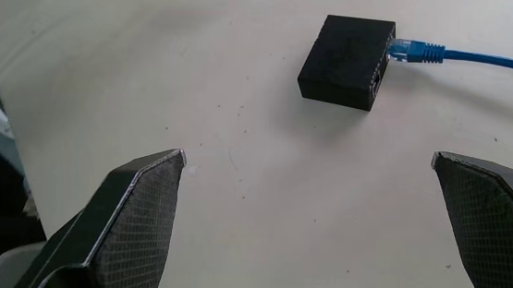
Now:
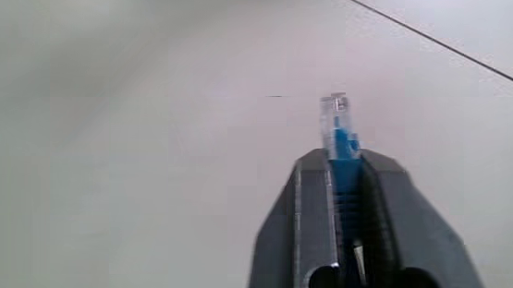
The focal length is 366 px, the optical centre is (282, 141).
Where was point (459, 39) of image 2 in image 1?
out of view
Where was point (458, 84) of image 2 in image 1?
out of view
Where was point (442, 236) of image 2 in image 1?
on the gripper
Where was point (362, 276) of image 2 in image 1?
on the gripper
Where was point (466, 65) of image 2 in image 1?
out of view
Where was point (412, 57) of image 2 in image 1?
out of view
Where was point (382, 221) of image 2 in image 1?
on the gripper
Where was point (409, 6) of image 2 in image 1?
out of view
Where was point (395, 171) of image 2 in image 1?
on the gripper
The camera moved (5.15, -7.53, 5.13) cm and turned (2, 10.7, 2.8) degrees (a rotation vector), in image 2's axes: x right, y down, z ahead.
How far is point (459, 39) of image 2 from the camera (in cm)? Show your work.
In image 1: out of view, so can't triangulate
Estimated depth ≈ 22.0 cm
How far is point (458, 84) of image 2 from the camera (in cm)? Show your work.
In image 1: out of view, so can't triangulate
Estimated depth ≈ 20.3 cm
